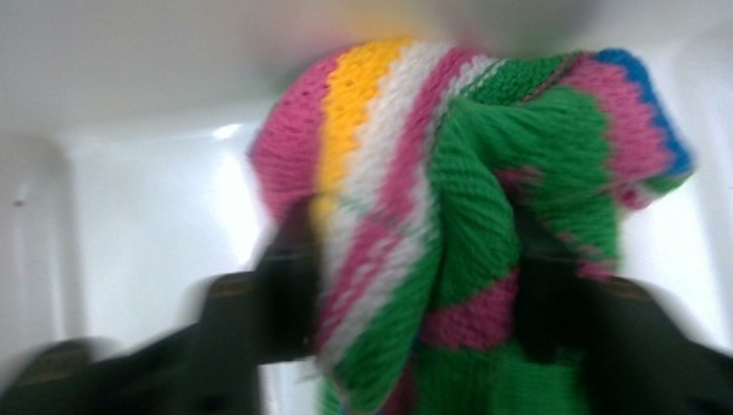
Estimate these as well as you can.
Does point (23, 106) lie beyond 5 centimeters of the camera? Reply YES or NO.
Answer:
YES
